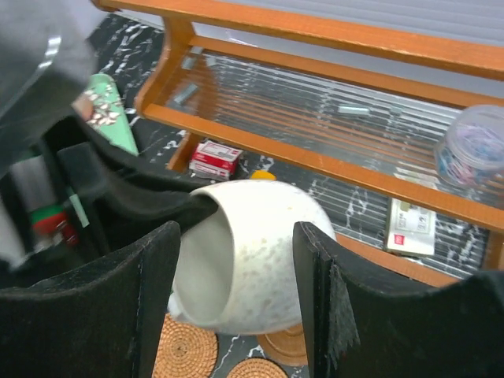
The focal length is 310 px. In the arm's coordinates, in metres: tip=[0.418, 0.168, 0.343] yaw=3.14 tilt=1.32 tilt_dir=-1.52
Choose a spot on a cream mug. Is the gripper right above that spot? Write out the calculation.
Cream mug: at (235, 287)
Spot straight below the gripper: (237, 228)
Gap right in the picture ≈ -0.002 m
Gap up in the picture ≈ -0.027 m
Picture right, in the arm's axes = (cos(yaw), sin(yaw)) = (cos(3.14), sin(3.14)) = (-1.000, 0.002)
Picture up, in the arm's axes = (-sin(yaw), cos(yaw)) = (-0.002, -1.000)
Move = gap right × picture right + gap up × picture up = -0.002 × (-1.000, 0.002) + (-0.027) × (-0.002, -1.000) = (0.002, 0.027) m
New position = tip + move = (0.418, 0.168) + (0.002, 0.027) = (0.420, 0.195) m
Distance to move = √(0.002² + 0.027²) = 0.027 m
Lined up (within 0.02 m)? 0.027 ≥ 0.02, so no
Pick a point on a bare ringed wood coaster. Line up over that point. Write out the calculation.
Bare ringed wood coaster: at (187, 350)
Spot straight below the gripper: (237, 228)
Gap right in the picture ≈ -0.145 m
Gap up in the picture ≈ -0.065 m
Picture right, in the arm's axes = (cos(yaw), sin(yaw)) = (cos(3.14), sin(3.14)) = (-1.000, 0.002)
Picture up, in the arm's axes = (-sin(yaw), cos(yaw)) = (-0.002, -1.000)
Move = gap right × picture right + gap up × picture up = -0.145 × (-1.000, 0.002) + (-0.065) × (-0.002, -1.000) = (0.145, 0.065) m
New position = tip + move = (0.418, 0.168) + (0.145, 0.065) = (0.563, 0.233) m
Distance to move = √(0.145² + 0.065²) = 0.159 m
Lined up already (within 0.02 m)? 0.159 ≥ 0.02, so no
